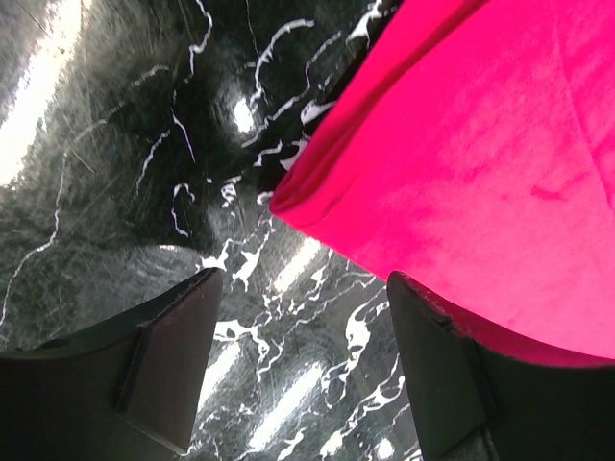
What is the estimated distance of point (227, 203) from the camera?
15.0 centimetres

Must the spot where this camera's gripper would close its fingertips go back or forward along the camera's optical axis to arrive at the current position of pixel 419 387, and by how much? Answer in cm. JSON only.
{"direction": "back", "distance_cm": 3.7}

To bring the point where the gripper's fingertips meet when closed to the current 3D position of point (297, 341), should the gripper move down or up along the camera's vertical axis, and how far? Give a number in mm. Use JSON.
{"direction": "down", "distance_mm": 40}

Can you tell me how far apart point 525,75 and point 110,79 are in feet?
0.533

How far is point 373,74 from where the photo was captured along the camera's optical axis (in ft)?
0.449

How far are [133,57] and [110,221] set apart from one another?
0.059m

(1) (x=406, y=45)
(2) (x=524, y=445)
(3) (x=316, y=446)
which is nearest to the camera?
(2) (x=524, y=445)

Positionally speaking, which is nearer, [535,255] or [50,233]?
[50,233]

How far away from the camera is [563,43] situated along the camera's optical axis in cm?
15.9

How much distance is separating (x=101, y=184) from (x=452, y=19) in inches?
5.50

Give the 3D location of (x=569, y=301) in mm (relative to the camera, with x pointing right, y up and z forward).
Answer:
(192, -49, 273)

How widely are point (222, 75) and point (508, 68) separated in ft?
0.386

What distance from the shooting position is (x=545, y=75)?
0.534ft

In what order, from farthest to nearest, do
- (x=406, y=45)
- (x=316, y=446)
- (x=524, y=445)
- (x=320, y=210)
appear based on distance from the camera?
1. (x=316, y=446)
2. (x=320, y=210)
3. (x=406, y=45)
4. (x=524, y=445)

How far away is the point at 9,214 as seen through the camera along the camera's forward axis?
0.416ft

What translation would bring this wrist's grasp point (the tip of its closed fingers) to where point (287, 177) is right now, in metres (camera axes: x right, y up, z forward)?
(-0.007, 0.042, 0.001)

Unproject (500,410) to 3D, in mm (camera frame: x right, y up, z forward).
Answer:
(34, -32, 67)

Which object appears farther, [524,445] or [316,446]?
[316,446]

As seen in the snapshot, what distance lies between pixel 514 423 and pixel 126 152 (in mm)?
133

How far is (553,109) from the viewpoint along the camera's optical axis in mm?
174

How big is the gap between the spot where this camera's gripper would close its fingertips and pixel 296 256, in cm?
2.8

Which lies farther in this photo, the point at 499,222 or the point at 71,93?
the point at 499,222

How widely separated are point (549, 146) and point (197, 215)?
17.2 centimetres

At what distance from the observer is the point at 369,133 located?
0.145m

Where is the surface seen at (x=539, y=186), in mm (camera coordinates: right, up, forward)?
(123, 25, 198)

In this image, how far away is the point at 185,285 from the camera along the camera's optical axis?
0.399 feet

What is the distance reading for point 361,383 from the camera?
0.808ft
